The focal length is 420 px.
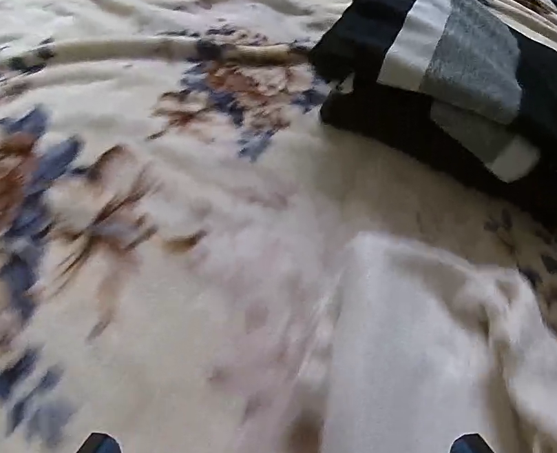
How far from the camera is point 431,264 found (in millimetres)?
281

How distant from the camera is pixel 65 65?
14.69 inches

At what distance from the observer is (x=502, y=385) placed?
24.6 cm

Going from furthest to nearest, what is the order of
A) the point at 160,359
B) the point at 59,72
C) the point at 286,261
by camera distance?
the point at 59,72
the point at 286,261
the point at 160,359

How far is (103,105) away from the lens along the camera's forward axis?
34.1 centimetres

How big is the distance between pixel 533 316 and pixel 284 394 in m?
0.199

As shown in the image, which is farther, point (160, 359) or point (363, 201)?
point (363, 201)

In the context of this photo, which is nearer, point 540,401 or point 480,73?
point 540,401

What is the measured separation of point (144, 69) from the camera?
370 millimetres

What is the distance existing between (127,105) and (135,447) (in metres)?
0.272

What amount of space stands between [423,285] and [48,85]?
37.9 cm

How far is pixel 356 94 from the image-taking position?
1.079ft

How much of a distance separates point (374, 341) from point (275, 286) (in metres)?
0.072

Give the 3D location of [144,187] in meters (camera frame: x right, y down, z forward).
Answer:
(-0.096, -0.030, 0.296)

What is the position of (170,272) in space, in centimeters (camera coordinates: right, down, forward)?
(-6.9, 2.8, 26.4)

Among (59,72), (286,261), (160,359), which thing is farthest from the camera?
(59,72)

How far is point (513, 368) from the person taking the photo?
0.250m

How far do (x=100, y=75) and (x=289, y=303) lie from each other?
284 mm

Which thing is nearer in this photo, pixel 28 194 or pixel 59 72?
pixel 28 194

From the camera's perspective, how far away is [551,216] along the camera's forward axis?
325 millimetres

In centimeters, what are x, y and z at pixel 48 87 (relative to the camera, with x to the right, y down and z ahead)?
(-22.0, -14.7, 35.6)

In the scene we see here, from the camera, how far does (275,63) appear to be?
0.388 metres

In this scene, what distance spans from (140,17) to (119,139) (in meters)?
0.200
